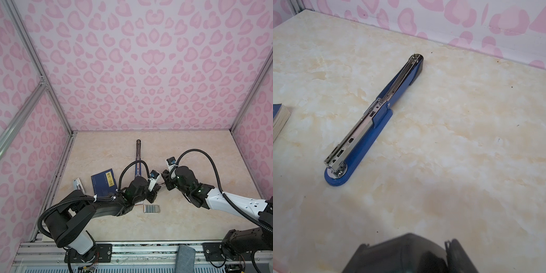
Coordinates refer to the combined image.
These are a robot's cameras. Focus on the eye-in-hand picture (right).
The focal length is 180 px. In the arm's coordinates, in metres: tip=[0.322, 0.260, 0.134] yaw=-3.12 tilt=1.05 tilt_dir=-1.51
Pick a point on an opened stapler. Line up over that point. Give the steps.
Opened stapler: pixel (374, 121)
Where the gripper would land: (404, 252)
Error right in the picture ≈ -0.056 m
Error up in the picture ≈ 0.184 m
Picture right, in the arm's axes = (cos(yaw), sin(yaw)) = (cos(-3.12), sin(-3.12)) = (-1.000, -0.022)
Picture up, in the arm's axes = (-sin(yaw), cos(yaw)) = (0.022, -1.000)
Move = error right × picture right + error up × picture up = -0.056 × (-1.000, -0.022) + 0.184 × (0.022, -1.000) = (0.060, -0.183) m
Target = tip + move = (0.322, 0.260) + (0.060, -0.183) = (0.382, 0.077) m
Length of the move = √(0.060² + (-0.183)²) = 0.193 m
Lined up before moving (within 0.02 m)? 0.193 ≥ 0.02, so no
